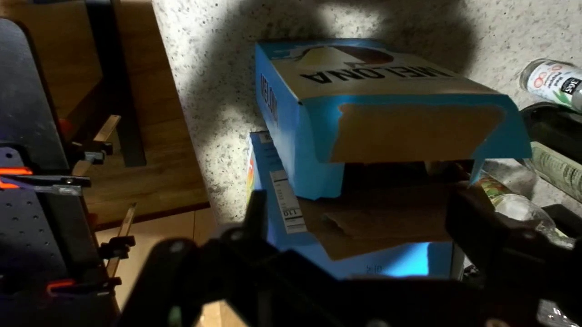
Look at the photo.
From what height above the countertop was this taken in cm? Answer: Approx. 37.8 centimeters.
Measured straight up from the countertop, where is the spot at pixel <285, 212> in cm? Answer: Approx. 17.7 centimeters.
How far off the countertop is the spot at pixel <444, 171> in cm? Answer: Approx. 21.0 centimeters.
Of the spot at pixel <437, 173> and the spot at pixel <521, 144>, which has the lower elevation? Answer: The spot at pixel <437, 173>.
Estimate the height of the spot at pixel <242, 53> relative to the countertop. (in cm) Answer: Approx. 0.0 centimeters.
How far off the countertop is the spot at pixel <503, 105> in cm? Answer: Approx. 22.9 centimeters.
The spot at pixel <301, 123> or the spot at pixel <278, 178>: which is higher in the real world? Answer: The spot at pixel <301, 123>.
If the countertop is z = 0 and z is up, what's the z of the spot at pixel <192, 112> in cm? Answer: Approx. 0.0 centimeters.
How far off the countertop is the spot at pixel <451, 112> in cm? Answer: Approx. 23.0 centimeters.
